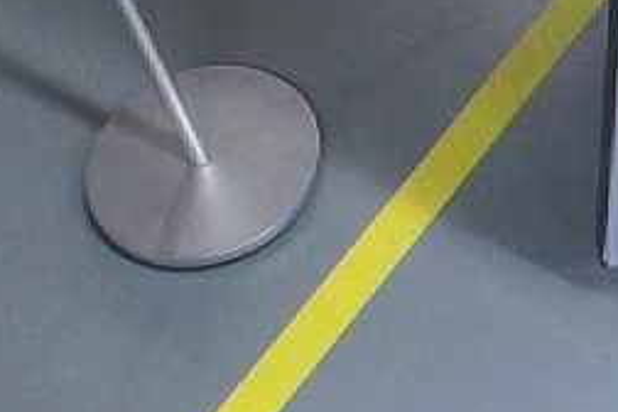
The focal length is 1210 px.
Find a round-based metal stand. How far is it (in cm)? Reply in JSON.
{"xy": [172, 214], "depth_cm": 144.3}
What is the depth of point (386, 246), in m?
1.380
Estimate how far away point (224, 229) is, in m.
1.419
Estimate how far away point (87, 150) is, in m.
1.541
